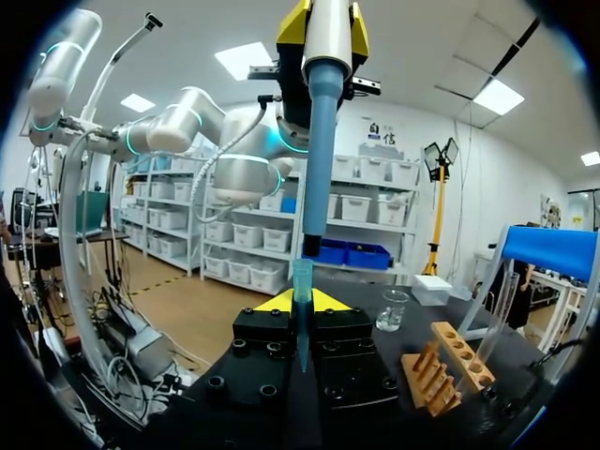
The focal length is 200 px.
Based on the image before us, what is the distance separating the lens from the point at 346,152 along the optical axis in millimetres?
2340

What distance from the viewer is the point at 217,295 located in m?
1.867

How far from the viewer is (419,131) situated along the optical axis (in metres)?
2.131

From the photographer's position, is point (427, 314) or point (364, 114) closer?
point (427, 314)

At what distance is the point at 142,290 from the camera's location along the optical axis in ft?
4.884

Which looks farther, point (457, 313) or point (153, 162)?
point (153, 162)

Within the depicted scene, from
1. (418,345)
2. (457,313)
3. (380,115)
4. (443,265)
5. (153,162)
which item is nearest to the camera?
(418,345)

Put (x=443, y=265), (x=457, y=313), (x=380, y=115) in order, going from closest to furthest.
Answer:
1. (x=457, y=313)
2. (x=443, y=265)
3. (x=380, y=115)

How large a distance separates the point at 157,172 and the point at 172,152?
107.19 inches

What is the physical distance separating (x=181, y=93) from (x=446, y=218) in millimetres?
2730

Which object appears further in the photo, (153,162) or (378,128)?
(153,162)

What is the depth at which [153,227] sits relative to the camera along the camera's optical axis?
238.7 cm

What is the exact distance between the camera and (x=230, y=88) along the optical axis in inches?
90.02

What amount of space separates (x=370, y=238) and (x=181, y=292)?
7.478 ft

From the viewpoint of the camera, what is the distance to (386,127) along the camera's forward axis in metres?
2.227

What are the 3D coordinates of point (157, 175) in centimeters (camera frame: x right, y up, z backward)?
(-259.8, 76.6, -273.6)

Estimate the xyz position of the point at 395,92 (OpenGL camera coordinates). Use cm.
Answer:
(115.2, 160.2, -193.3)

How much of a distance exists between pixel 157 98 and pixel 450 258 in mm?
5172

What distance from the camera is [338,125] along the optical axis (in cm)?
235.6

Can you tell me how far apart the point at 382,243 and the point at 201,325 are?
2133mm

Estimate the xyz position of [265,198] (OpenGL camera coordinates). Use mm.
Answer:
(-401, 219, -2050)

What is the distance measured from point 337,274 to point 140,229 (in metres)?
3.277

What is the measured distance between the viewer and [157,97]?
2.206 meters
